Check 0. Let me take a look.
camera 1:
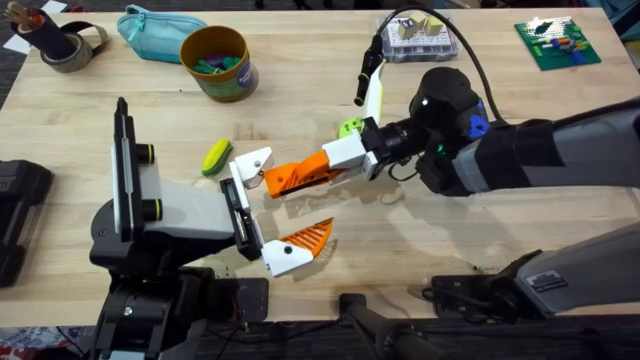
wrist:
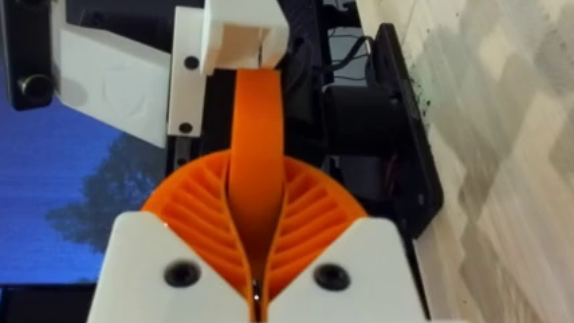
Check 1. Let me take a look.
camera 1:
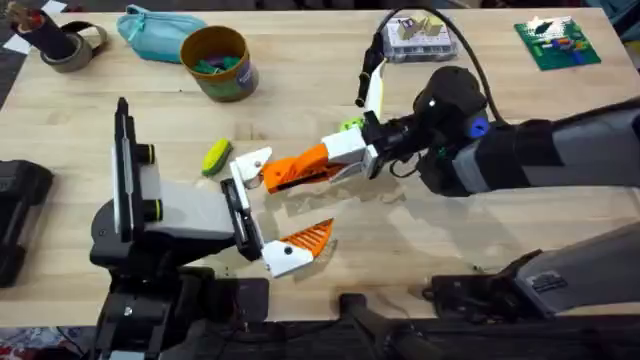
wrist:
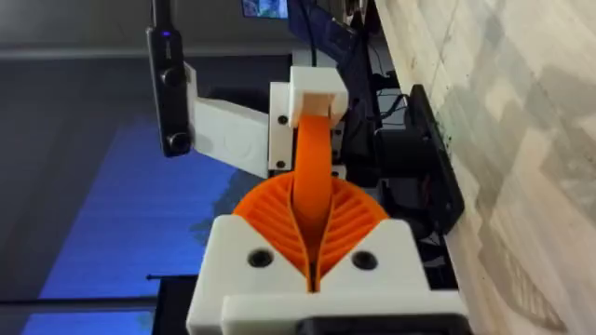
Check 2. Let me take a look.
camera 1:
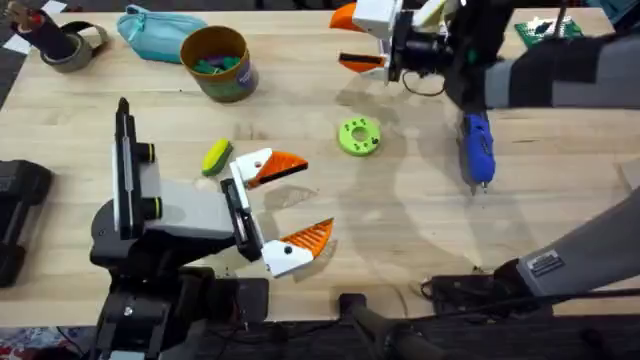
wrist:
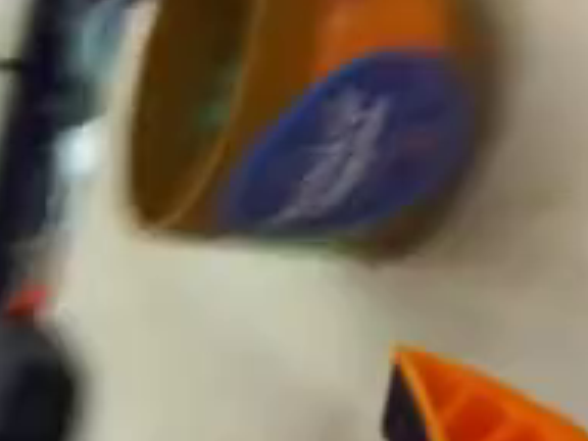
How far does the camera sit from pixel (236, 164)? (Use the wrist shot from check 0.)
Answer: Close to 14.6 cm.
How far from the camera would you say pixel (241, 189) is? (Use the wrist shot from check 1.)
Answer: Estimated at 279.5 cm.
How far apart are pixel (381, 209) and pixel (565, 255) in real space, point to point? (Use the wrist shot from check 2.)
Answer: About 7.3 cm.
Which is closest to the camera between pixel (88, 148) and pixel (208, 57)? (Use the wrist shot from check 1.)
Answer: It looks like pixel (88, 148) is nearer.
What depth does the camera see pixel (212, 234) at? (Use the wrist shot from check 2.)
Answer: Estimated at 40.9 cm.
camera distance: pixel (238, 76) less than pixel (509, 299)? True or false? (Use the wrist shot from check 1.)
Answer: false
